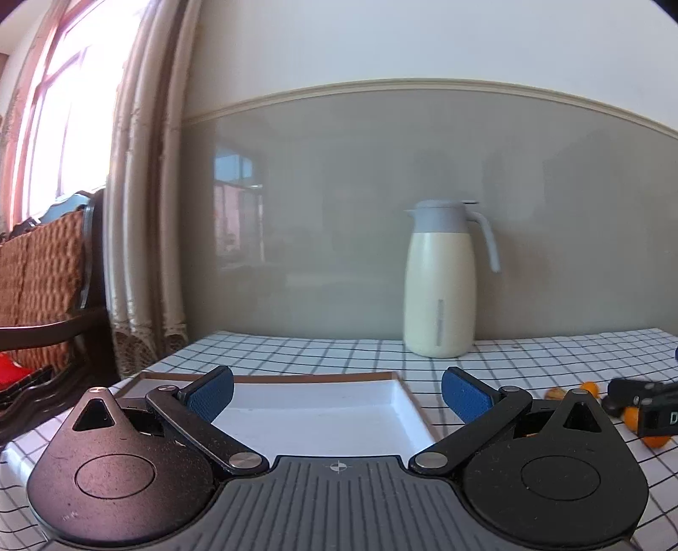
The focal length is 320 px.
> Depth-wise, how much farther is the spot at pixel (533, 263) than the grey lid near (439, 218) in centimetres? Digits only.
7.7
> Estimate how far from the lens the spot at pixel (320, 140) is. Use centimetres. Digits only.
64.3
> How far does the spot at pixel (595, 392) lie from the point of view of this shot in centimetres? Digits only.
29.5
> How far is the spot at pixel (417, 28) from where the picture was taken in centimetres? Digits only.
56.2
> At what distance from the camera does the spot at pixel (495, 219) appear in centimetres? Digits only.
59.5
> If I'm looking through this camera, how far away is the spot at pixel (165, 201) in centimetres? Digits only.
64.1
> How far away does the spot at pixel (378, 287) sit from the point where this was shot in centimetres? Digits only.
66.1
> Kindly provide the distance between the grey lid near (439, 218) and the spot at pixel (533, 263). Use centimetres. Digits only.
26.8
